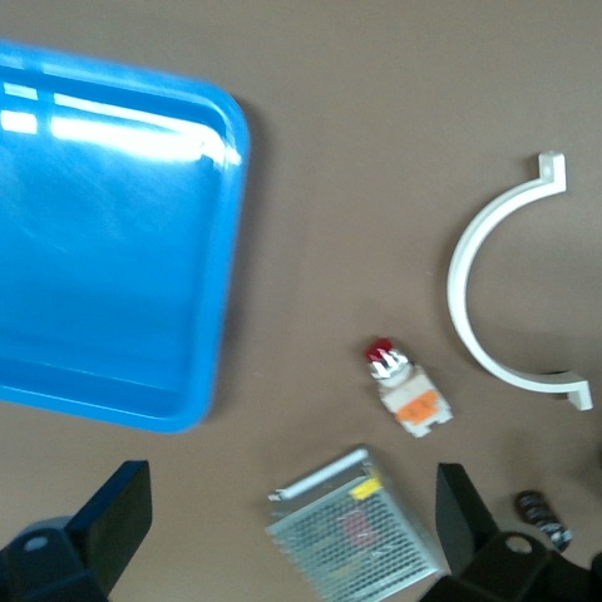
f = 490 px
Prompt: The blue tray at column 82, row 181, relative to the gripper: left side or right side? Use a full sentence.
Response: Relative to the end effector, the blue tray falls on the left.

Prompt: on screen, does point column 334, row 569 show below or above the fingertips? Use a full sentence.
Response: Point column 334, row 569 appears below the fingertips in the picture.

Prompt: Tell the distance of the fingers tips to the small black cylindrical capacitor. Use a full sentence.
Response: Measured from the fingertips, the small black cylindrical capacitor is 31.5 centimeters away.

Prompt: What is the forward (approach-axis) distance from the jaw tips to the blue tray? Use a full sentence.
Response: To be level with the blue tray, the gripper must still advance 21.9 centimeters.

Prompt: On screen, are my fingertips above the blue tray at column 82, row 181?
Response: No.

